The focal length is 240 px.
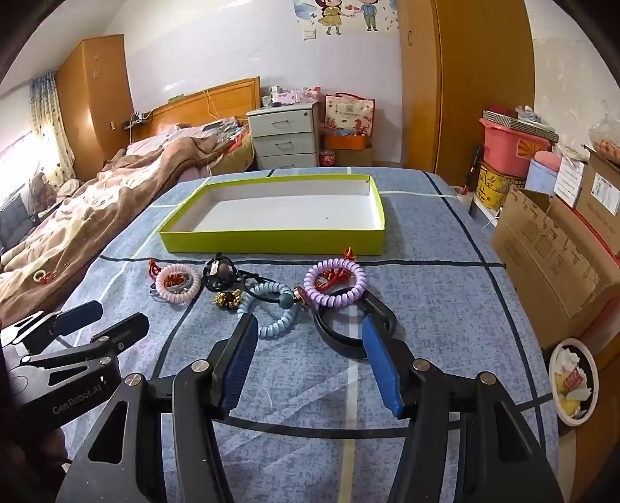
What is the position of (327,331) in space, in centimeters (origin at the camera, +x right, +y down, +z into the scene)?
(1.4, 5.3, 17.2)

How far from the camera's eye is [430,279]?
213 mm

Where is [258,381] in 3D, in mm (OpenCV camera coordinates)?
(-36, 88, 155)

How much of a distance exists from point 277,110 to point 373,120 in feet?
2.558

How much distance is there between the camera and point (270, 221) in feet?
1.037

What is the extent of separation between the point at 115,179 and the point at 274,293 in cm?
137.4

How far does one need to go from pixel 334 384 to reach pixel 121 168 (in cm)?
192.9

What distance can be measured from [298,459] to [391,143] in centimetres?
194.8

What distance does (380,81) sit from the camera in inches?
51.77

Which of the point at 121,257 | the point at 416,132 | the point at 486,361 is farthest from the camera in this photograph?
the point at 416,132

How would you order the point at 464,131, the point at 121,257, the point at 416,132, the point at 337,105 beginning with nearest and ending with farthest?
the point at 121,257, the point at 464,131, the point at 416,132, the point at 337,105

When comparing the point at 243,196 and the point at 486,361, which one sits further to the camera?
the point at 243,196

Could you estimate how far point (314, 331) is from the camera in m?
0.186

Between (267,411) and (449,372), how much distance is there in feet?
0.440

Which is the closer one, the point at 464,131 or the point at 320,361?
the point at 320,361

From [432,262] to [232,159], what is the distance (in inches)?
48.55

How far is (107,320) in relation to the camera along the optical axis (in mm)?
199

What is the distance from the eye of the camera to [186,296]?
21.5cm

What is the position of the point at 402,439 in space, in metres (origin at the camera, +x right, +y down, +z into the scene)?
(0.060, 0.115, 0.111)

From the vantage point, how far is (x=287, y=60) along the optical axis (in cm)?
130.6

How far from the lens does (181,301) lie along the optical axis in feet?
0.697

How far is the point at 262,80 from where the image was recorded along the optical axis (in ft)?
4.690
